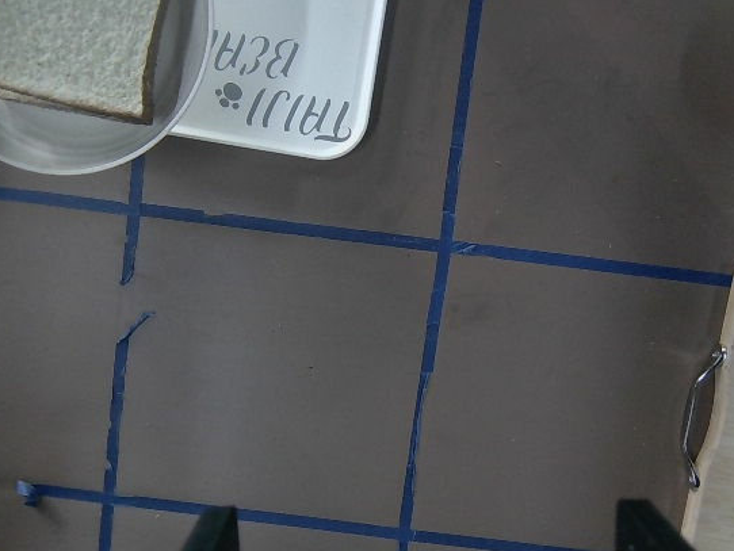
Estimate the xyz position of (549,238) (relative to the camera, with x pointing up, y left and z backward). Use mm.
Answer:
(29, -143, -490)

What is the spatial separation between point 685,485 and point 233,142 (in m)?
0.45

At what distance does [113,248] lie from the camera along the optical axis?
0.50 metres

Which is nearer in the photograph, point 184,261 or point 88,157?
point 88,157

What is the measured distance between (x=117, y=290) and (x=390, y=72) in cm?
27.4

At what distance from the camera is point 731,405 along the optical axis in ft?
1.58

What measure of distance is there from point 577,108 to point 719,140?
11.3 centimetres

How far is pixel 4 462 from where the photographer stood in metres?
0.52

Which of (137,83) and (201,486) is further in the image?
(201,486)

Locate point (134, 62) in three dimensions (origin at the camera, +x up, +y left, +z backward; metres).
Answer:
(0.129, 0.141, -0.386)

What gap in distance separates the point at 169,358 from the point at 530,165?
0.32m

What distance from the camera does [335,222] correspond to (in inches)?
19.44

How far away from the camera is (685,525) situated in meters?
0.49

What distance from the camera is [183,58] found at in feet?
1.30

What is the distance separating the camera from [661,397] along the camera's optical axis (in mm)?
496

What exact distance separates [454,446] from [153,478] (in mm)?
248

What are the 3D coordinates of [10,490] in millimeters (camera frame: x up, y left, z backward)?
(-179, 296, -520)

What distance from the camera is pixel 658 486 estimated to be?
19.75 inches

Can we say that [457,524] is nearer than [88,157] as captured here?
No

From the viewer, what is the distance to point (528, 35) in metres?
0.48

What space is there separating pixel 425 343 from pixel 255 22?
281 millimetres
